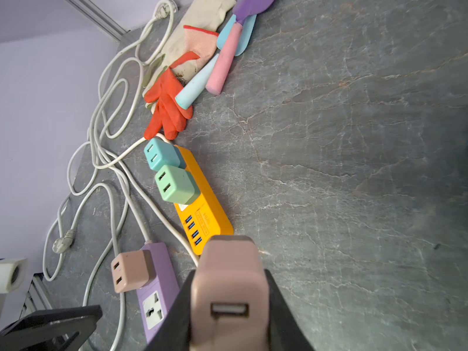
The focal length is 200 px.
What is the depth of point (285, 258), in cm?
21.8
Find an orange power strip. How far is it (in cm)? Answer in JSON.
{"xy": [202, 216], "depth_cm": 25.3}
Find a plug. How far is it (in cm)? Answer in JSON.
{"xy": [179, 189], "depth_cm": 23.1}
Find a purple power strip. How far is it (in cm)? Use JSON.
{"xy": [163, 285], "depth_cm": 27.3}
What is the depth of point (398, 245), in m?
0.17
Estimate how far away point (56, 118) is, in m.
0.57
